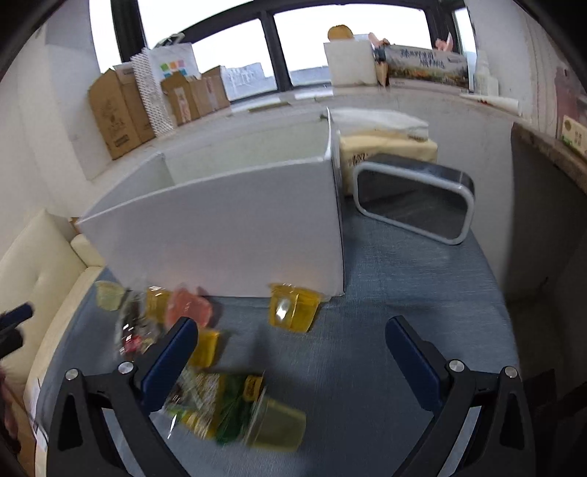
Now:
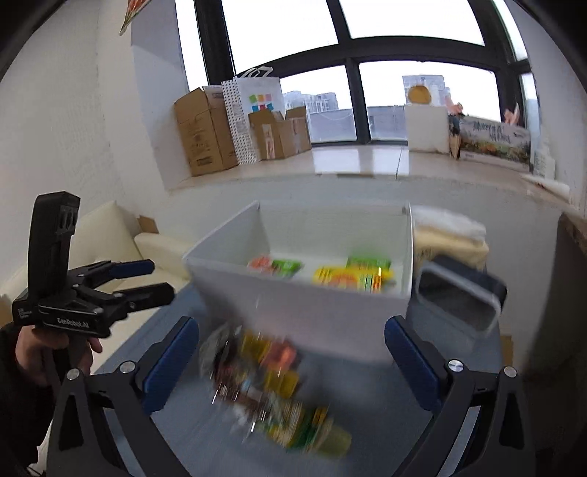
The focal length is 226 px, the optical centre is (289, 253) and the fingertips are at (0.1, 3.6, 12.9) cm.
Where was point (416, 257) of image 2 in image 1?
[346, 163]
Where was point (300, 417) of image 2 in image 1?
[218, 396]
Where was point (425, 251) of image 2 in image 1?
[358, 156]
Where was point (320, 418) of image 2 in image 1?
[253, 391]
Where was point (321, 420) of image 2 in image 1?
[256, 394]
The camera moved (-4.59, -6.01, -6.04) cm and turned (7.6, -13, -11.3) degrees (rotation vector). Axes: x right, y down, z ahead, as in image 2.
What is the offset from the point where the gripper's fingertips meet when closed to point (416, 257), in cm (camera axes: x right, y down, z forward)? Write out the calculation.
In image 1: (346, 163)
Lens distortion: too large to triangulate
Depth ~ 30.6 cm
Right of the camera ~ 19.4 cm
Down from the camera ~ 0.6 cm
From the fingertips = (right, down, depth) - fingertips = (19.4, 0.6, 30.6) - (0.1, 3.6, 12.9) = (19.3, -3.0, 17.7) cm
Between the fingers? no
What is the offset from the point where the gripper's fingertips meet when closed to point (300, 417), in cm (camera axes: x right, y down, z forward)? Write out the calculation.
In image 1: (218, 396)
Lens distortion: too large to triangulate
Depth ~ 17.0 cm
Right of the camera ~ 1.0 cm
Down from the camera ~ 15.2 cm
From the fingertips = (right, down, depth) - fingertips = (1.0, 15.2, 17.0) - (0.1, 3.6, 12.9) = (0.9, 11.6, 4.1) cm
Between the fingers? no
